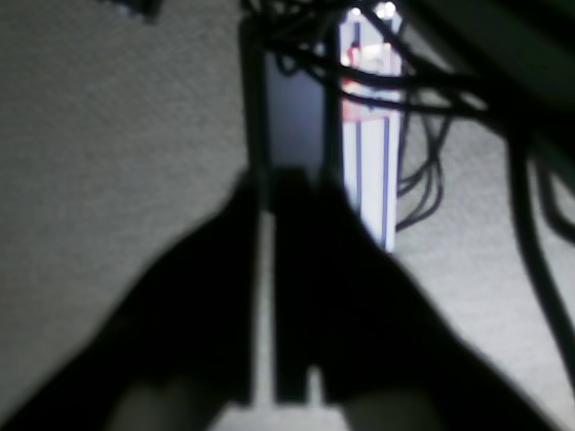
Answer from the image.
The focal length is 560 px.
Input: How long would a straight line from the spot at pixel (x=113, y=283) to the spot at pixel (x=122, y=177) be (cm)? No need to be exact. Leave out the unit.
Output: 16
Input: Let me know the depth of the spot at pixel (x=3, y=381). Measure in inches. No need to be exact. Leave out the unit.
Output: 32
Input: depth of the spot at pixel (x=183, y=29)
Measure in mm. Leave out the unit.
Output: 570
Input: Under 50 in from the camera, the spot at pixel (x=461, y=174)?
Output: yes
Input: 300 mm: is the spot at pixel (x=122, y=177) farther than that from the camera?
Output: yes
